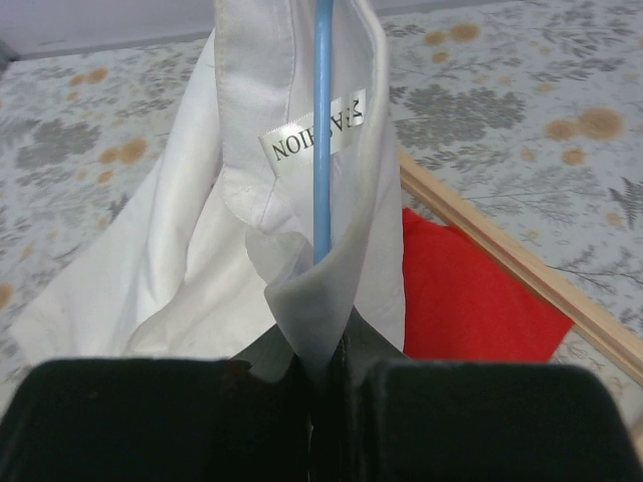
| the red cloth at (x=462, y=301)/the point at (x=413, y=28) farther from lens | the point at (x=413, y=28) |
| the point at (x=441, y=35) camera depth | 0.550 m |
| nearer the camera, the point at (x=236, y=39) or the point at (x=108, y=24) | the point at (x=236, y=39) |
